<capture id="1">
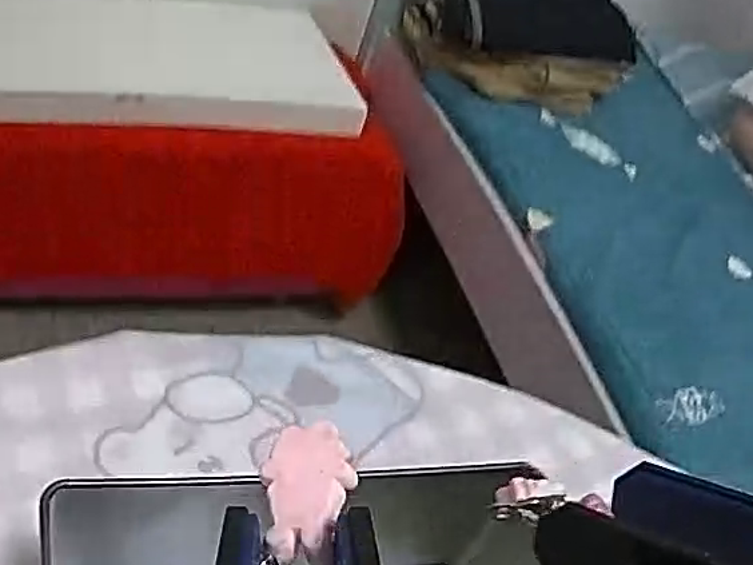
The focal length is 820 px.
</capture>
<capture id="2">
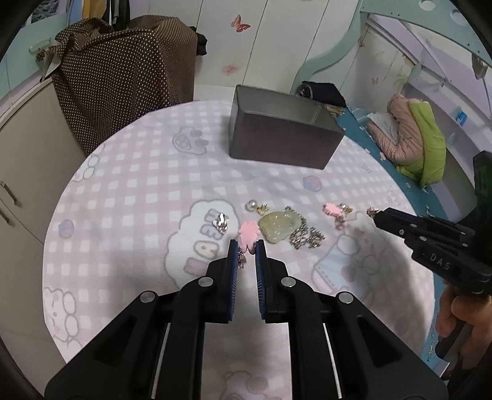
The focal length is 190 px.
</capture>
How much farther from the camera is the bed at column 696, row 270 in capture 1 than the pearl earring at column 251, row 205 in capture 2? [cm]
79.5 cm
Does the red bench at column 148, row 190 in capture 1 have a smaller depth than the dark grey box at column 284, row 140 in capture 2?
no
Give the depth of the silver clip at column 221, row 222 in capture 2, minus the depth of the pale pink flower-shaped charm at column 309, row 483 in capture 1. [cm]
4.2 cm
